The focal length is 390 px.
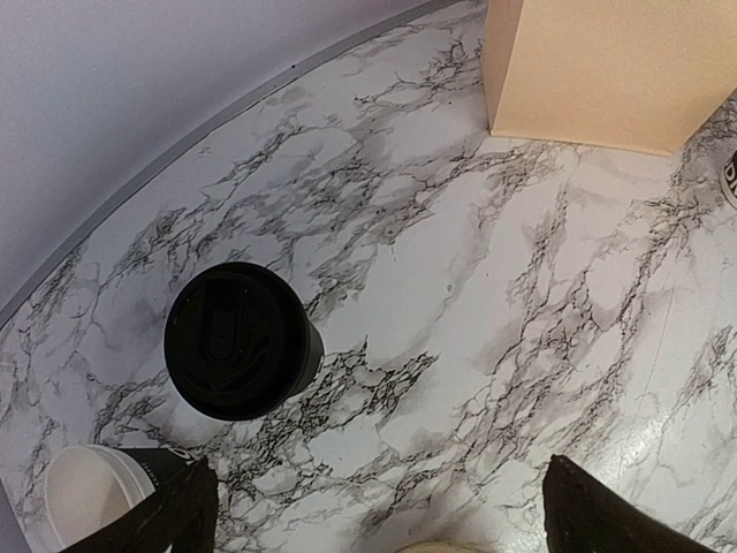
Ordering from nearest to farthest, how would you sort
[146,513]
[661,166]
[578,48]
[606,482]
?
[146,513], [578,48], [606,482], [661,166]

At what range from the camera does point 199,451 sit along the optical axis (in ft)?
0.962

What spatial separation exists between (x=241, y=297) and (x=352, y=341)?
0.129m

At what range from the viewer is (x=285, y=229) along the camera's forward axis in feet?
1.104

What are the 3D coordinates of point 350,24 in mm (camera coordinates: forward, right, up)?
(394, -30, 310)

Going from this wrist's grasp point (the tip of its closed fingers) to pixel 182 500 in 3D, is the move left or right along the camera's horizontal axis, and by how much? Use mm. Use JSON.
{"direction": "left", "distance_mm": 46}

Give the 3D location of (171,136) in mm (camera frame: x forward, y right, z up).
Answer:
(379, -233, 168)

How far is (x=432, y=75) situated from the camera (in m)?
0.368

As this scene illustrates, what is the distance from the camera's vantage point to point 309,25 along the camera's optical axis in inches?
14.47

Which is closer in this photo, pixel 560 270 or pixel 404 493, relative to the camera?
pixel 404 493

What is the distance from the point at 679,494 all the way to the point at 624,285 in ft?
0.673

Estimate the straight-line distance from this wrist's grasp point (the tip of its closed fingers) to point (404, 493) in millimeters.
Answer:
211

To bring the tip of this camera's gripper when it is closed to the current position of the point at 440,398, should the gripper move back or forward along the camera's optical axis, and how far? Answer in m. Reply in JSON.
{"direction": "forward", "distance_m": 0.196}

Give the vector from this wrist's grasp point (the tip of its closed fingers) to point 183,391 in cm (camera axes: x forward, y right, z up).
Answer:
(9.8, -10.7, -0.6)

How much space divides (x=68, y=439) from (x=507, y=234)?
0.488 m

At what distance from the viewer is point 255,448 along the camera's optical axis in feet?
0.953

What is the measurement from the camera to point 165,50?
0.290 metres

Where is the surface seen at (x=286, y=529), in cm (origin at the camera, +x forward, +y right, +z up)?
(27.1, -7.4, -20.1)

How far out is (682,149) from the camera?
0.325 m

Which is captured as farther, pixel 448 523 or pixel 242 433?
pixel 242 433

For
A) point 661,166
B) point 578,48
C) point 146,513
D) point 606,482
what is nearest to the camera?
point 146,513

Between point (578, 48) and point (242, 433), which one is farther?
point (242, 433)

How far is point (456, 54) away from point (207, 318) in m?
0.373

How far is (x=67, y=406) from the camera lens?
0.313 m

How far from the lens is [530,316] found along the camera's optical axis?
29.8 centimetres

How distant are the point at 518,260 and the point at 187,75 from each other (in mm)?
372

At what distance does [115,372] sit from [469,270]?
1.136ft
